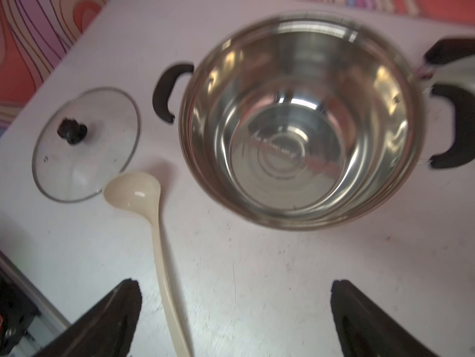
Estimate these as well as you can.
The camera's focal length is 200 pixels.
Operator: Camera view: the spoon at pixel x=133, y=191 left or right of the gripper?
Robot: Left.
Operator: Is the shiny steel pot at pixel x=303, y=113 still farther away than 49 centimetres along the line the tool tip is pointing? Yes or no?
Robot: No.
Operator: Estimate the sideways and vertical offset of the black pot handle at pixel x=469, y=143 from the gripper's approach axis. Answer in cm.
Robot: 20.3 centimetres right / 3.5 centimetres up.
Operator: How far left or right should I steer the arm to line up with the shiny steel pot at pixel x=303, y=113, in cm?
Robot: 10.5 centimetres right.
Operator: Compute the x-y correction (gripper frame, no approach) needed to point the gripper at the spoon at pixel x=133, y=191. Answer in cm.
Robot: 19.5 centimetres left / 9.4 centimetres down.
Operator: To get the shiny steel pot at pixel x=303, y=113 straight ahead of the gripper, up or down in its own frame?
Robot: Up.
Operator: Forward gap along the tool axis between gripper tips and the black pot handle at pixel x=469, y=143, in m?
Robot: Around 0.110 metres.
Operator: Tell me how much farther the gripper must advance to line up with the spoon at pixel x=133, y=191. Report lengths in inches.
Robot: Around 9.8 inches.
